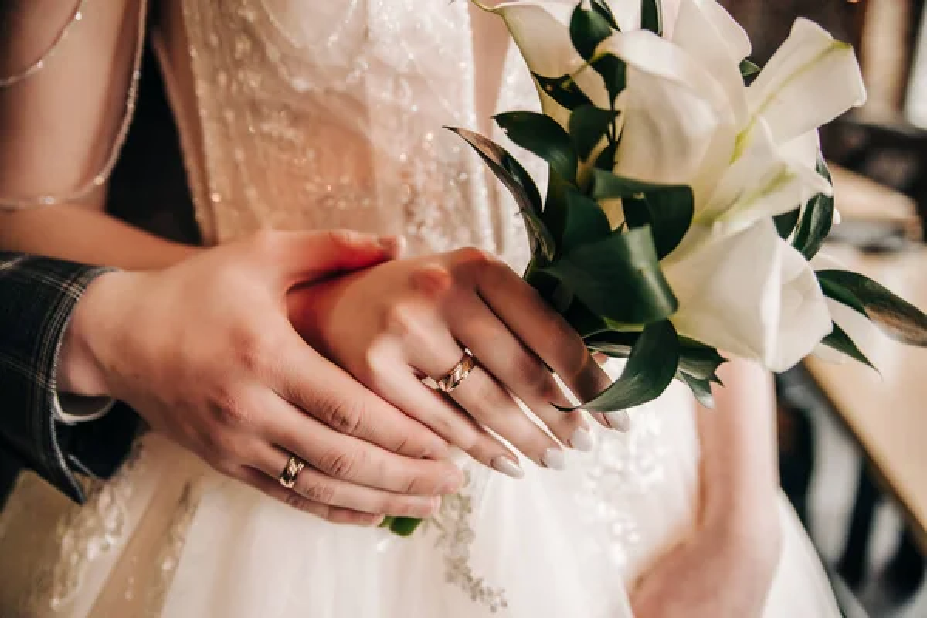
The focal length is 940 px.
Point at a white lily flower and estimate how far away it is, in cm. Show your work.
Pixel: (748, 295)
Opposite edges: (672, 254), (822, 337)
Span in pixels = √((822 − 672)² + (337 − 254)²) = 171 px
Real span ≈ 7.4 cm
Distance from the camera = focal length × real span ÷ span in pixels = 940 × 7.4 ÷ 171 = 40.7 cm
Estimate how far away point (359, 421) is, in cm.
52.8
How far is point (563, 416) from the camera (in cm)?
53.5
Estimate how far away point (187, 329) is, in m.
0.56
